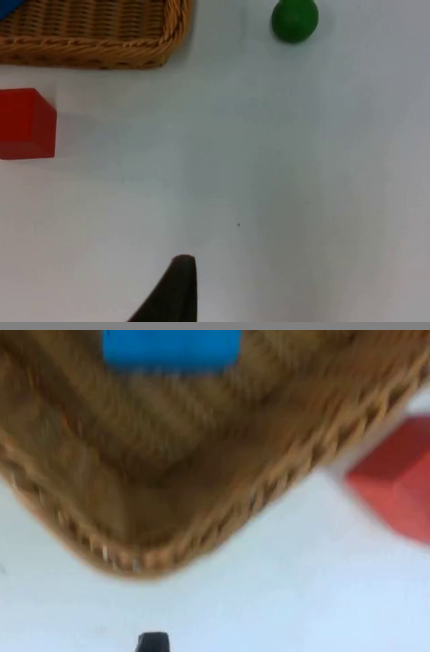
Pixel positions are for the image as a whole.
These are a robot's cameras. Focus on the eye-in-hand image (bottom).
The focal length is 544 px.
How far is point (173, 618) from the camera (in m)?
0.279
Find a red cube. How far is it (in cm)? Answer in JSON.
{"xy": [395, 486], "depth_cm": 23.0}
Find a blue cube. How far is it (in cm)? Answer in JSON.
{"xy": [172, 331], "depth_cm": 19.6}
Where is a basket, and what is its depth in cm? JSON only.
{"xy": [127, 526], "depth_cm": 22.3}
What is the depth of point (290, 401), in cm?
24.0
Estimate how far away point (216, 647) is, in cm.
28.2
